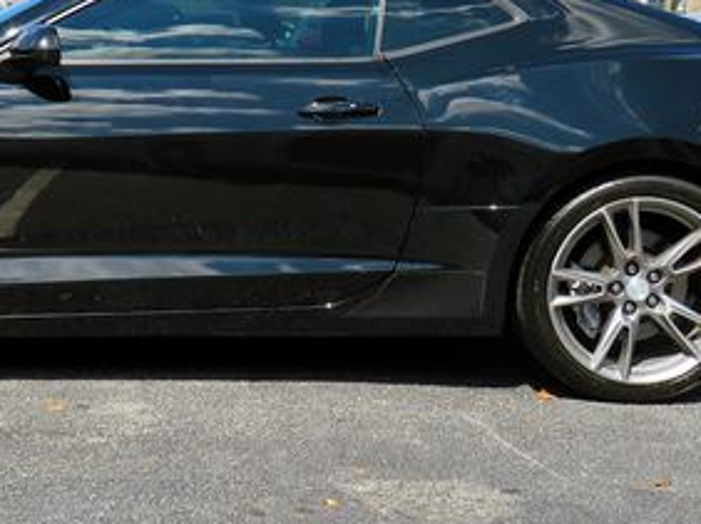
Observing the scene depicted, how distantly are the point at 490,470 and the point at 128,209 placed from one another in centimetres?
138

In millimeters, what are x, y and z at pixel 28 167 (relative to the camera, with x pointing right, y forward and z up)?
(-1012, 4220, 297)

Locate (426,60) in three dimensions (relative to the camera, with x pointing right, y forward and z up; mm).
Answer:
(246, 4522, 661)

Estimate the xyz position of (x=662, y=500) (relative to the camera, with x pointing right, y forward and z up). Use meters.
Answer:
(0.81, 3.74, -0.63)

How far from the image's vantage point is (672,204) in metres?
4.59

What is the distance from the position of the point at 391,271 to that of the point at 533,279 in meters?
0.47

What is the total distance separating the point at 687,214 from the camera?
460 cm

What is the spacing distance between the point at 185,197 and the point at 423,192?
0.77m

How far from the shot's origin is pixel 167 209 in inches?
170

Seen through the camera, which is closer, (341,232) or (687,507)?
(687,507)

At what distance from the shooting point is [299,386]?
463 centimetres

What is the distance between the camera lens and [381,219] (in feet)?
14.5

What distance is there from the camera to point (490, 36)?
15.1ft

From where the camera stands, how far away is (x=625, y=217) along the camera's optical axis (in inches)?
181

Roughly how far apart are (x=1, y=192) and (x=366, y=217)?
1.17 meters

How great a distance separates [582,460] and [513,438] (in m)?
0.25

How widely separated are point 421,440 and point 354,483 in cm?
46

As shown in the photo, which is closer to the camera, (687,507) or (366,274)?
(687,507)

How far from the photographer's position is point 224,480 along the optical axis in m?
3.67

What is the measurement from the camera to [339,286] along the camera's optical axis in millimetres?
4424

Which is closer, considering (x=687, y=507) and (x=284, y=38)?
(x=687, y=507)
